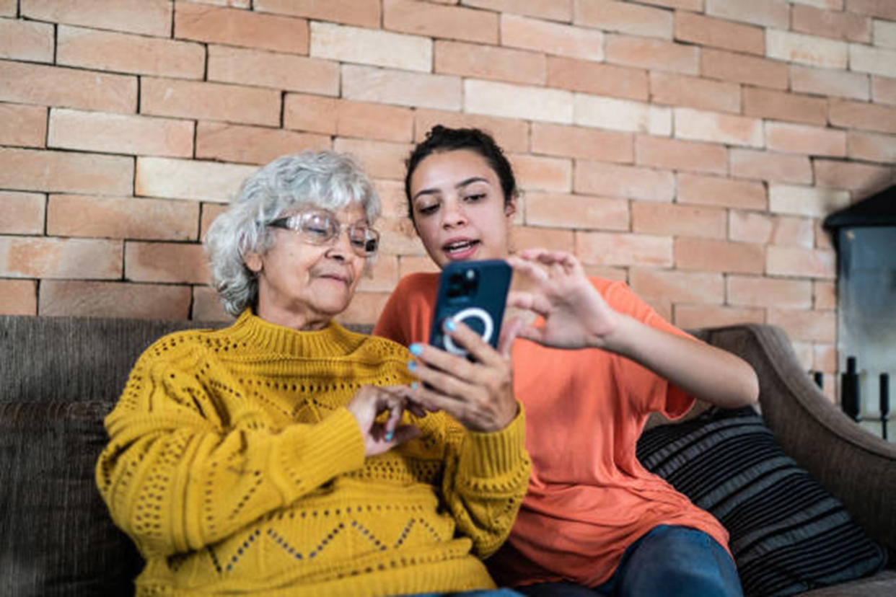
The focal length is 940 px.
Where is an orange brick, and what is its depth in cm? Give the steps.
Position in the image: (114, 300)
Opposite edges: (40, 298), (189, 301)
Span in the image = √((189 - 40)² + (301 - 298)²) = 149 px
Physical span ≈ 24.5 cm
Depth = focal length × physical span / span in the image = 940 × 24.5 / 149 = 154.6 cm
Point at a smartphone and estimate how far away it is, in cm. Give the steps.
Position in the image: (471, 301)
Opposite edges: (443, 349), (495, 259)
Span in the image = √((495 - 443)² + (349 - 259)²) = 104 px
Physical span ≈ 10.5 cm
Depth = focal length × physical span / span in the image = 940 × 10.5 / 104 = 94.9 cm
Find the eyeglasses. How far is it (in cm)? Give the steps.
Position in the image: (330, 231)
Opposite edges: (270, 222), (379, 241)
Span in the image = √((379 - 270)² + (241 - 222)²) = 111 px
Physical span ≈ 13.9 cm
Depth = focal length × physical span / span in the image = 940 × 13.9 / 111 = 117.7 cm
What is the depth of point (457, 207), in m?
1.291
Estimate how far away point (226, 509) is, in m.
0.941
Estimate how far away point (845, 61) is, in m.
2.081
